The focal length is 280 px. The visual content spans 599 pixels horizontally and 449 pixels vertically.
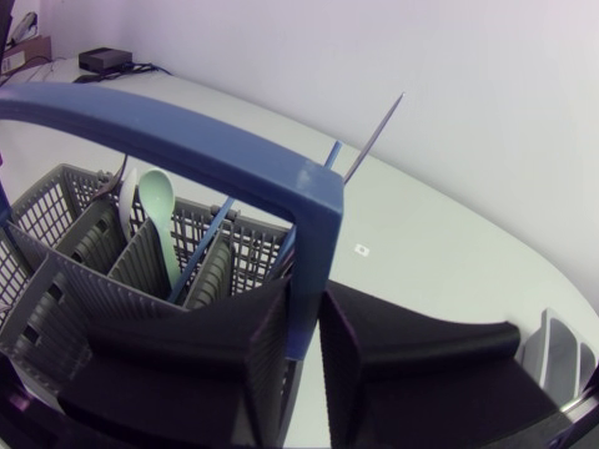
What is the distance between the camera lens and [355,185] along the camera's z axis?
1.497 feet

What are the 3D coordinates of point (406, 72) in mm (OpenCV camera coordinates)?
(197, -280, 445)

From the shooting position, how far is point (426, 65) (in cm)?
41.8

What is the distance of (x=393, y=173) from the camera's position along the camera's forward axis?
52.1 centimetres

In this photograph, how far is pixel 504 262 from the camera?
0.403m

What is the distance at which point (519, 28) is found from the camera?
28.4 cm

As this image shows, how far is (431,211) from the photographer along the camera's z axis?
0.456m

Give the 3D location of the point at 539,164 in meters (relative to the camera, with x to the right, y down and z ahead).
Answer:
(0.463, -0.110, 0.393)

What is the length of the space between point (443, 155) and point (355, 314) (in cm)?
53.2

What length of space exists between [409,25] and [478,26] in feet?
0.423

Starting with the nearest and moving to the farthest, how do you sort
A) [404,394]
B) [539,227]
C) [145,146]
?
[404,394], [145,146], [539,227]

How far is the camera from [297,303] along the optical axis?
89 millimetres

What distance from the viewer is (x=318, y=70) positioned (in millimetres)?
521

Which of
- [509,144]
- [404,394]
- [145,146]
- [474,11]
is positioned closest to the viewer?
[404,394]

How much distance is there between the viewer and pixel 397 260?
0.353 meters

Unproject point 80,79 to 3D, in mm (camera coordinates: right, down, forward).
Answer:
(-658, -418, 570)

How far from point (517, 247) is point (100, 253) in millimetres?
648

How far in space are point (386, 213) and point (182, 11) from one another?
0.739 metres

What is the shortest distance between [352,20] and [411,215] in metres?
0.381

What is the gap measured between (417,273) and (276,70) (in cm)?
50.5

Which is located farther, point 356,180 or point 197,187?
point 356,180

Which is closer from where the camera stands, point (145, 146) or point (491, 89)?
point (145, 146)

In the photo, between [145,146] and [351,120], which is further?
[351,120]
